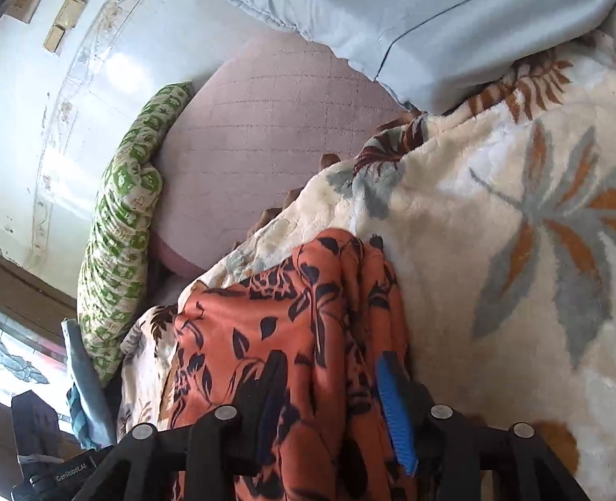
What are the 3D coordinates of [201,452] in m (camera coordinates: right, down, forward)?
(-0.029, 0.051, 0.058)

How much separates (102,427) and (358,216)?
2.564 feet

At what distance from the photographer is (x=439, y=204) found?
19.3 cm

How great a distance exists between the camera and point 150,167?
40.2 cm

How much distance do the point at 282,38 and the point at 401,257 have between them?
317 mm

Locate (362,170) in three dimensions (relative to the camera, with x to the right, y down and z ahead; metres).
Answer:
(0.046, -0.070, 0.239)

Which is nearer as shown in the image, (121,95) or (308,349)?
(308,349)

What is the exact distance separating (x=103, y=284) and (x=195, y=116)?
0.348 metres

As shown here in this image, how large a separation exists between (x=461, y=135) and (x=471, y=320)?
15.1 cm

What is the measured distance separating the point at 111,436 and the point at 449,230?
0.824 metres

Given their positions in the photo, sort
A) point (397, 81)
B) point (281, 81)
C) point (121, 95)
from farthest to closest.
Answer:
point (121, 95) → point (281, 81) → point (397, 81)

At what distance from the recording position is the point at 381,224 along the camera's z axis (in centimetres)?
21.5

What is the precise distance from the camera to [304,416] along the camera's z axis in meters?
0.106

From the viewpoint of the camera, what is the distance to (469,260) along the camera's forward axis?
0.537 ft

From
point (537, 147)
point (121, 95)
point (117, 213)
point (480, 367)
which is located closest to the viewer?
point (480, 367)

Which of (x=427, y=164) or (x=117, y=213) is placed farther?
(x=117, y=213)

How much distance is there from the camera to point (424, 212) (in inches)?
7.76

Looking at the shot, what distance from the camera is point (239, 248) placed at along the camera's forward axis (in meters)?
0.394

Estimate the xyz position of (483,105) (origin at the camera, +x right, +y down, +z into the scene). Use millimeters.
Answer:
(144, -128, 188)

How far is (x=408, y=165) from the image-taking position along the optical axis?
0.708 ft

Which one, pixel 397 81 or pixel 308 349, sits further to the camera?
pixel 397 81

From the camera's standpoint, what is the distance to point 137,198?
38.3 centimetres

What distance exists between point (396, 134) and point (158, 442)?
299mm
